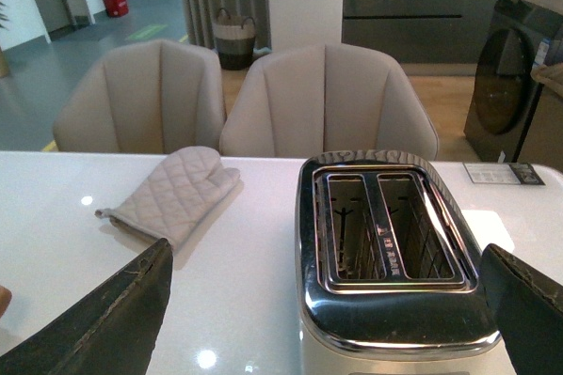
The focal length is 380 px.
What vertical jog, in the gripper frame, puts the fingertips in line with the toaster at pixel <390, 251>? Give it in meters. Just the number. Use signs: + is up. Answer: -0.145
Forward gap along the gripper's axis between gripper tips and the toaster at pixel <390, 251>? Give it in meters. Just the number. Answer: 0.162
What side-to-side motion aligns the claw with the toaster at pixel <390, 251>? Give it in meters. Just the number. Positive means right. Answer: 0.071
